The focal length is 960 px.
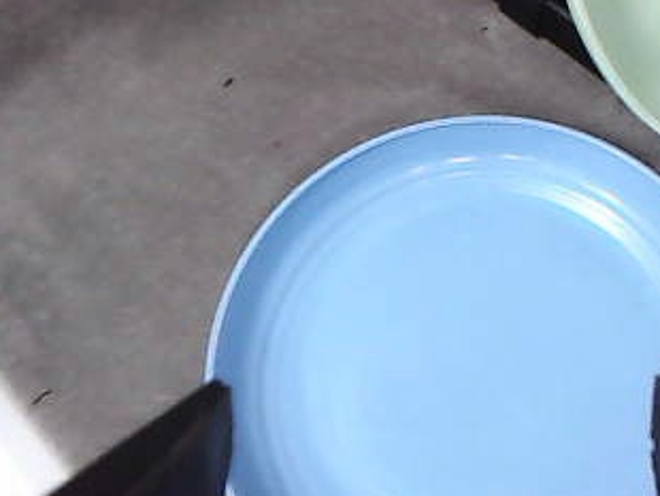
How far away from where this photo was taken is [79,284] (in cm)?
42.3

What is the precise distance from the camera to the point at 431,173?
0.39 metres

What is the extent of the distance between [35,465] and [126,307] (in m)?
0.07

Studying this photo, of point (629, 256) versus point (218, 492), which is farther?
point (629, 256)

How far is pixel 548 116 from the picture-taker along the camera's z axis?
1.345ft

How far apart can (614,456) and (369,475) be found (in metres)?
0.09

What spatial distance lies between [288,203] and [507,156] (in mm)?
91

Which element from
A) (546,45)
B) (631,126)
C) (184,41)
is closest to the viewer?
(631,126)

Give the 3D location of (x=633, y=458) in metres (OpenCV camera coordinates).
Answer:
(0.108, 0.075, 0.340)

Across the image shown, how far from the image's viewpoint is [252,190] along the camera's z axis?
42.5 cm

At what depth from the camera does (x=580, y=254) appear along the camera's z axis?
0.37 metres

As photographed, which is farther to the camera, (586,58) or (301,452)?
(586,58)

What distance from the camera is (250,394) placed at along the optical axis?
0.37 metres

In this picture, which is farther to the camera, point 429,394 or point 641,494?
point 429,394

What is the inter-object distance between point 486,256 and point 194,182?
0.14m

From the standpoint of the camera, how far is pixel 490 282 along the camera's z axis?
378 millimetres

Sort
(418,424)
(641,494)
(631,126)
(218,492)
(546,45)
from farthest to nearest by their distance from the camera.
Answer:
(546,45), (631,126), (418,424), (641,494), (218,492)

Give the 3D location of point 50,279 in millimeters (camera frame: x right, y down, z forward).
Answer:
(-118, 13, 427)

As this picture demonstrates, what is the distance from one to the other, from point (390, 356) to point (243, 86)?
15.3 centimetres

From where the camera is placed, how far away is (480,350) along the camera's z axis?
369mm

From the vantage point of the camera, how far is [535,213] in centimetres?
38.4

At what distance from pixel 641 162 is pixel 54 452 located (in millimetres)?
254

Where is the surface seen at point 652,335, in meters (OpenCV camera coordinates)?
(0.121, 0.033, 0.355)
